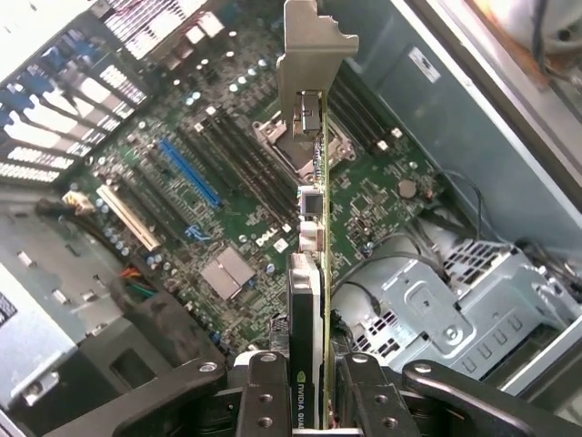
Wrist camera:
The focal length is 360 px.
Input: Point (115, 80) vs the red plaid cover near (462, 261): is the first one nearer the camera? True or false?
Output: This photo doesn't show any red plaid cover.
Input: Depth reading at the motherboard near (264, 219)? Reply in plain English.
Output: Somewhere near 39.3cm.
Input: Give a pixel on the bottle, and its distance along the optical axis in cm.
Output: I can't spot any bottle.
